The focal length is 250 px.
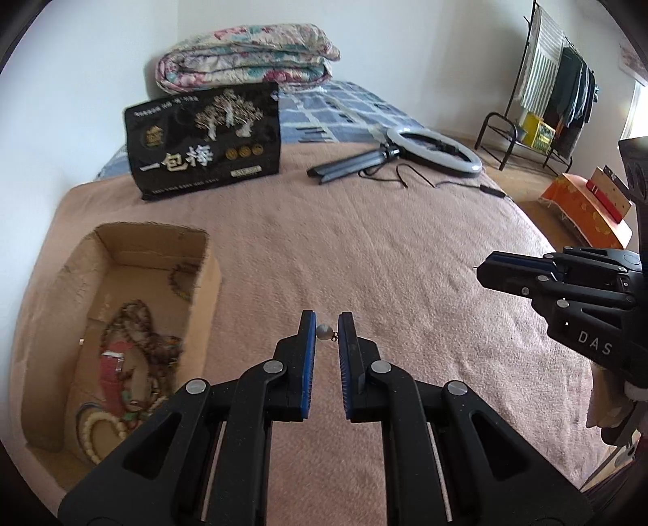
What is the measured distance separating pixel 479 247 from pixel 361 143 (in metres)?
0.332

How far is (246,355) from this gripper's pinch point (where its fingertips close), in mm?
105

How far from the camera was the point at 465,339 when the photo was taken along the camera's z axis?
218 mm

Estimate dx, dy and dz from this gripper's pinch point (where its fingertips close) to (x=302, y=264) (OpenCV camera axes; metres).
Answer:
(-0.024, -0.024, 0.135)

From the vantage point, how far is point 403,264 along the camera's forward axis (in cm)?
28.0

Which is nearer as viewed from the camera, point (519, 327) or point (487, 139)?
point (519, 327)

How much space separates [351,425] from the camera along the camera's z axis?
0.161m

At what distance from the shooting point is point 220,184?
0.346m

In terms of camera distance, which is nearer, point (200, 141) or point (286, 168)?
point (200, 141)

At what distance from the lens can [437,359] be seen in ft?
0.667

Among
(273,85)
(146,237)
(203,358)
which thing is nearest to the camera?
(203,358)

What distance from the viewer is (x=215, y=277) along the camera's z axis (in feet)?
0.699

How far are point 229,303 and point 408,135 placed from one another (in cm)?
61.1

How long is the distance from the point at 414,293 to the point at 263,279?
0.521ft

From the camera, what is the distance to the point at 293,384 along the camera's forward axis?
72mm

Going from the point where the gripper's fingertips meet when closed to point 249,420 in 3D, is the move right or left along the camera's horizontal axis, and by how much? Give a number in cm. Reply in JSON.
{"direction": "left", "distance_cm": 2.0}

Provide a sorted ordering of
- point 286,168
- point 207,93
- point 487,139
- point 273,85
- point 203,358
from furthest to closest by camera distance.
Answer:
point 487,139 > point 286,168 > point 273,85 > point 207,93 > point 203,358

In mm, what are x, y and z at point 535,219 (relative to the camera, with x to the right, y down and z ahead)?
(1226, -208, 1058)

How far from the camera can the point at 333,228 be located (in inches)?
12.14

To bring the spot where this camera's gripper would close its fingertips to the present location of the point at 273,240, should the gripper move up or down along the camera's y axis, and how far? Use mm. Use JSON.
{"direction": "up", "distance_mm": 51}

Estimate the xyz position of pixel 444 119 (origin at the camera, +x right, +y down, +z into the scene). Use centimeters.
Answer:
(94.4, -106.9, 159.7)

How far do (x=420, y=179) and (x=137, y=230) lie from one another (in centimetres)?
44.4

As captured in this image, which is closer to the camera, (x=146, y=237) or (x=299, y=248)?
(x=146, y=237)

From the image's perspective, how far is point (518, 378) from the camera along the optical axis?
185 mm

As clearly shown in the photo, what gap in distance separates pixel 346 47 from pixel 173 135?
1379 mm

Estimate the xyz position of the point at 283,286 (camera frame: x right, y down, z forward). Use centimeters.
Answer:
(-4.1, 3.1, 24.5)

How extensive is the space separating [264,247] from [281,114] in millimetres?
556
